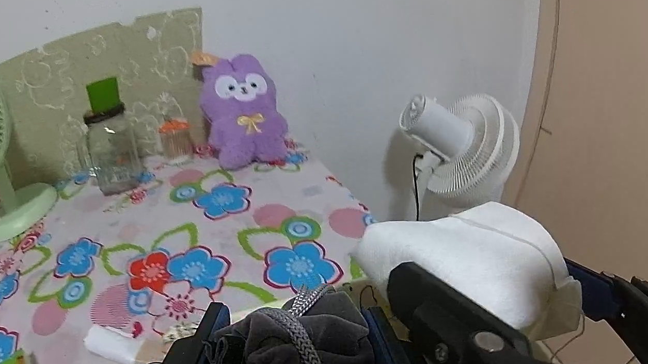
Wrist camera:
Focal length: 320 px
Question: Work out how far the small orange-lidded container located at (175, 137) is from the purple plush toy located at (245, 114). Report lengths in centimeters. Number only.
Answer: 13.3

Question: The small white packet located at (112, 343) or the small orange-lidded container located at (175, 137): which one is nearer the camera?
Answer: small white packet

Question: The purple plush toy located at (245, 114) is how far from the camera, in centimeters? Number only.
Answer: 50.3

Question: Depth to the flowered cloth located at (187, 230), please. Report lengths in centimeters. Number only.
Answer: 39.4

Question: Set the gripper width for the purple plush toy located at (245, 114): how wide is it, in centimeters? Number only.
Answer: 12.7

